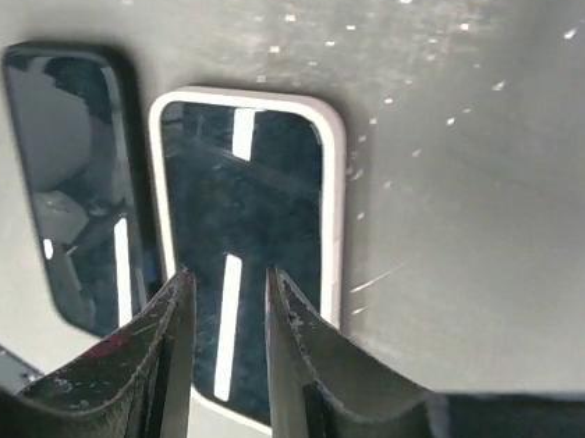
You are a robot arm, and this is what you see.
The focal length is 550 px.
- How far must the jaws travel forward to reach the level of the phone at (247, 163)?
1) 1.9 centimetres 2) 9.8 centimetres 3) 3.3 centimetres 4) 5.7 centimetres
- 4
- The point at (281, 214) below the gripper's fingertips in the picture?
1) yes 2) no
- 2
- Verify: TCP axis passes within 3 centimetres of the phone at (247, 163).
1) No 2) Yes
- 2
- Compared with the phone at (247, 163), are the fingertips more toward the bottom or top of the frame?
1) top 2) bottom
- 2
